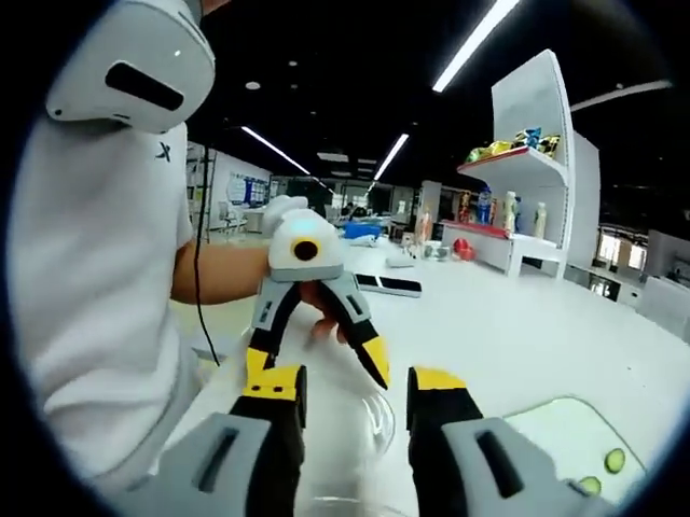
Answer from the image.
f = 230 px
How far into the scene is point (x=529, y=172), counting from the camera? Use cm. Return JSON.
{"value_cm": 80.1}
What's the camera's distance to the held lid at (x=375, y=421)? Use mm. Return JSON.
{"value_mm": 153}
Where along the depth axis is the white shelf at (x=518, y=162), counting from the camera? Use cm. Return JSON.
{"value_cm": 77.1}
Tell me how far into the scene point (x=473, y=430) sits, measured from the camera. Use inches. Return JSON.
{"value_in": 1.9}
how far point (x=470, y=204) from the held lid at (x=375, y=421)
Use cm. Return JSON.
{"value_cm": 130.3}
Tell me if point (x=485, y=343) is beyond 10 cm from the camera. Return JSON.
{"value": true}
